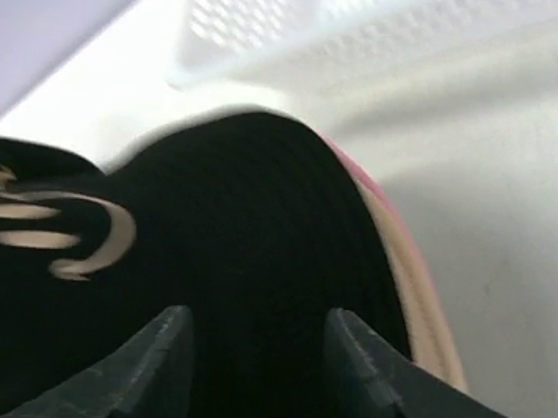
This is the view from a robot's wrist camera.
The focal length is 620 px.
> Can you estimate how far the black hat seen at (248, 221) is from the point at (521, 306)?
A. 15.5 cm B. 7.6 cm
A
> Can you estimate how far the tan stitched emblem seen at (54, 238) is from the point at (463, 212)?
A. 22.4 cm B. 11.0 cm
A
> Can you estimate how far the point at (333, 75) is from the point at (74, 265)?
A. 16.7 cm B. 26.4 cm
B
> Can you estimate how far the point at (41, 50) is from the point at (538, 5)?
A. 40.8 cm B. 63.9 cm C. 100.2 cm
B
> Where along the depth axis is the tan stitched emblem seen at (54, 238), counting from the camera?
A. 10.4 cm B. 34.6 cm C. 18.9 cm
C
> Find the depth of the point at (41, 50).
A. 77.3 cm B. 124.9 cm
A
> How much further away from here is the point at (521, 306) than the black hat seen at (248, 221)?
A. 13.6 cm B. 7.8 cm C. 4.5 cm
B
